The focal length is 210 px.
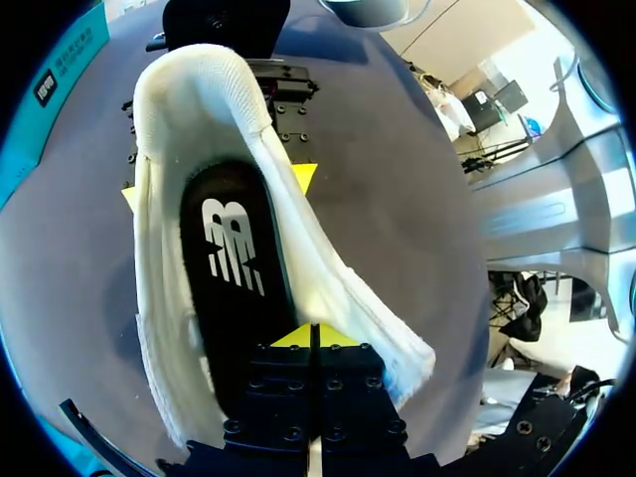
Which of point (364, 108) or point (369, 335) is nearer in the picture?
point (369, 335)

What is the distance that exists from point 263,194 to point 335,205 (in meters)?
0.078

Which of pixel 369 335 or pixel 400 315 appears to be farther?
pixel 400 315

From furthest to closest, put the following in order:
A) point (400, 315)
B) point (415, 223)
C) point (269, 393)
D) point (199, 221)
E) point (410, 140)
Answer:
point (410, 140), point (415, 223), point (400, 315), point (199, 221), point (269, 393)

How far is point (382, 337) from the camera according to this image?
0.261 ft

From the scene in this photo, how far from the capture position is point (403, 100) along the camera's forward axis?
24.3 cm

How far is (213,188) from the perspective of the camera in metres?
0.109

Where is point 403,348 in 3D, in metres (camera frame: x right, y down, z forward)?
(0.036, 0.043, 0.074)

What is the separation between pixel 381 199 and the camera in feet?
0.636

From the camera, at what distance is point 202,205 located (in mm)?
107

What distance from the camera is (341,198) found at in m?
0.180

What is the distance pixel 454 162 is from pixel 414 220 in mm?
159

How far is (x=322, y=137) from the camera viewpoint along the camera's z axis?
183 mm

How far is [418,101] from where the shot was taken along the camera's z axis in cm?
25.8

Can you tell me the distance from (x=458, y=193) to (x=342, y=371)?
28.9 centimetres

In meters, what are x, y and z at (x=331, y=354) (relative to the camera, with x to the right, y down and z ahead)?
(0.006, 0.048, 0.082)

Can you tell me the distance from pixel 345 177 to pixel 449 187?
168 mm
